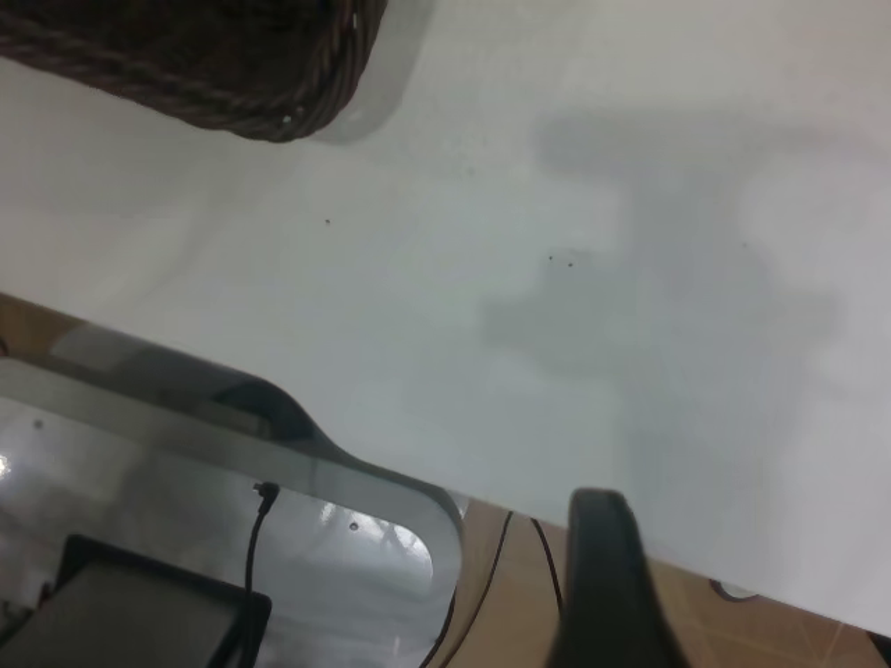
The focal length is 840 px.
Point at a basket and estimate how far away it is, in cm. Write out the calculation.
Pixel: (238, 70)
Edges: (46, 71), (362, 71)
Span in pixels = 362 - 46 = 316 px
Real span ≈ 11.2 cm
Depth = focal length × real span / span in pixels = 840 × 11.2 / 316 = 29.8 cm
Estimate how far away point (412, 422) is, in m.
0.416
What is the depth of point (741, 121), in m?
0.375
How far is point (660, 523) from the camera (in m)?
0.415
